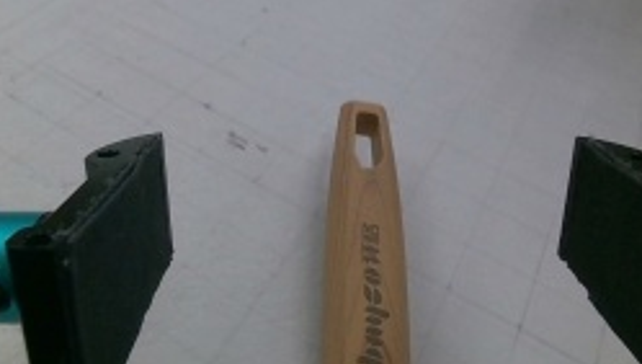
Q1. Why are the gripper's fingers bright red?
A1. The gripper's fingers are not bright red; they are black.

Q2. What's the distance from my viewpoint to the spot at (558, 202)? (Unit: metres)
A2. Approx. 0.208 m

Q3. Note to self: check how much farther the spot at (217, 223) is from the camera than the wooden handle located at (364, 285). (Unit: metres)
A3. Approx. 0.032 m

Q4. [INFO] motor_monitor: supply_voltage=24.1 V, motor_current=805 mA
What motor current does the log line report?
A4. The log line reports a motor current of 805 mA.

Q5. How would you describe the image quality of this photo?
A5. The image is somewhat soft and grainy, with dim, muted lighting.

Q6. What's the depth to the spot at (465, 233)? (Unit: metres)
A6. Approx. 0.193 m

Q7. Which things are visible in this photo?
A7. A wooden handle, two black gripper fingers, a teal object at the left edge and a pale, marked surface are visible.

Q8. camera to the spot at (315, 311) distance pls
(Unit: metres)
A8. Approx. 0.166 m

